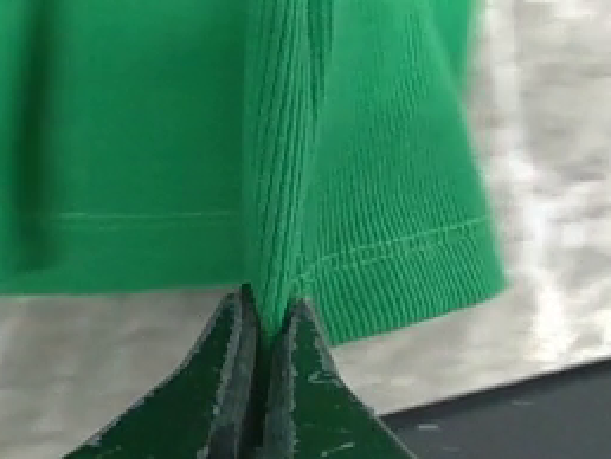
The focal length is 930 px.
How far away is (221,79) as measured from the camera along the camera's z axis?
180mm

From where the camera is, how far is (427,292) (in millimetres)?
205

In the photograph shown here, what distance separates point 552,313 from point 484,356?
0.022 metres

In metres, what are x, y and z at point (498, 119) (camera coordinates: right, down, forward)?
(0.046, -0.026, 0.218)

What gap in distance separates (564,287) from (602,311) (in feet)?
0.053

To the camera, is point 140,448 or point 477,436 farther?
point 477,436

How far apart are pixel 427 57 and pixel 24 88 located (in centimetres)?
8.1

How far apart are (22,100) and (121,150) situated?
21 millimetres

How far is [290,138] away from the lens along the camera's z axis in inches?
6.75

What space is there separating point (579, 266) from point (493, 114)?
0.051 m

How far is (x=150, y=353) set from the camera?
0.198 meters

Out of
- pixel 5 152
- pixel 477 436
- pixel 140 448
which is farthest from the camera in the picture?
pixel 477 436

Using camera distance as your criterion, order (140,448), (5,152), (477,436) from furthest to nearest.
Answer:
(477,436) > (5,152) > (140,448)

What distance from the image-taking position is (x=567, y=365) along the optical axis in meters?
0.248

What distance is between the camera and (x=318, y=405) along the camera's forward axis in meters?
0.098

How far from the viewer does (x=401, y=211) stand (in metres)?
0.196

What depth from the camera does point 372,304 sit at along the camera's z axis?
7.78 inches

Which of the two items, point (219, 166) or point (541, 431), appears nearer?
point (219, 166)

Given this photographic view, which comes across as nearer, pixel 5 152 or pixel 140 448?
pixel 140 448

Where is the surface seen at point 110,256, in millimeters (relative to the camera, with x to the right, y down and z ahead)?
(-39, 5, 185)

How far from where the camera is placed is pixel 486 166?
220 mm

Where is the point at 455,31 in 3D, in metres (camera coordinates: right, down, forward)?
(0.033, -0.043, 0.200)

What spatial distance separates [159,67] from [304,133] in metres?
0.031
